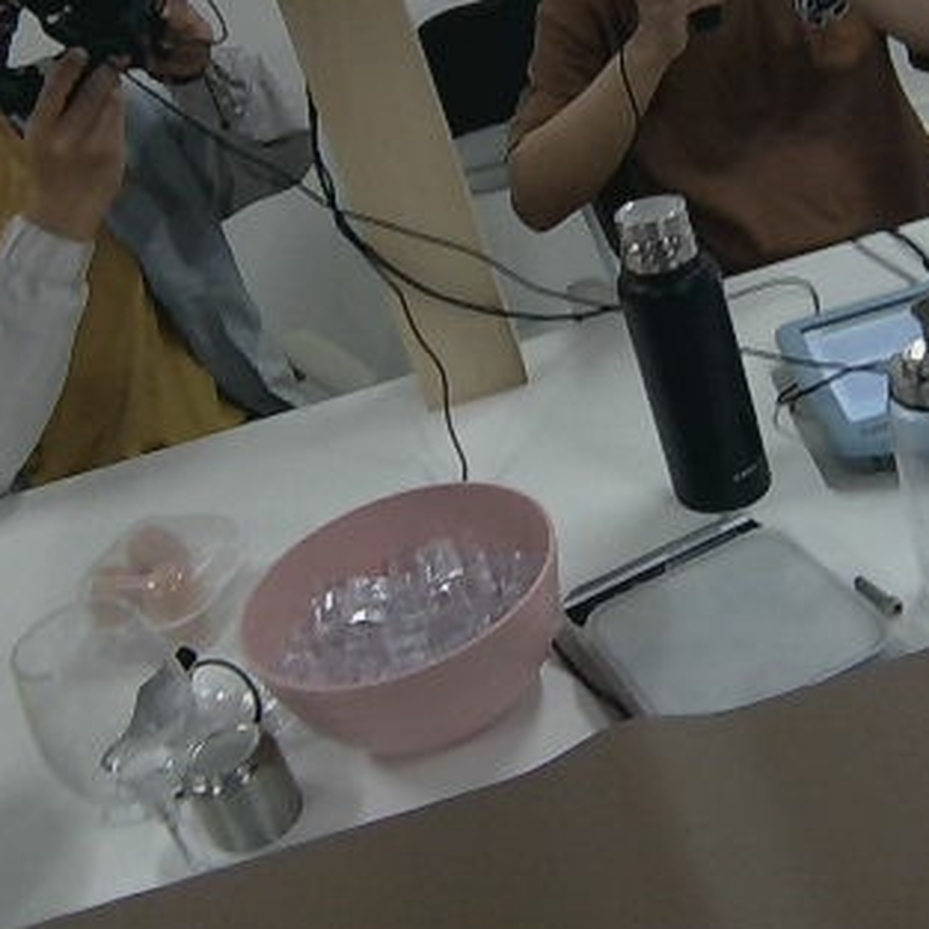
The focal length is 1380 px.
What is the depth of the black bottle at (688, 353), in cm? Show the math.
Actual span ~ 6.6 cm
Opposite edges: (640, 366), (735, 342)
Span in pixels = sqrt((735 - 640)**2 + (366 - 342)**2) = 98 px
Distance from the camera = focal length * actual span / span in pixels = 1380 * 6.6 / 98 = 92.9 cm
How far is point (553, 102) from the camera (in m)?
1.531
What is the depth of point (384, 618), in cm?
83.3
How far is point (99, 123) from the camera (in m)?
1.085
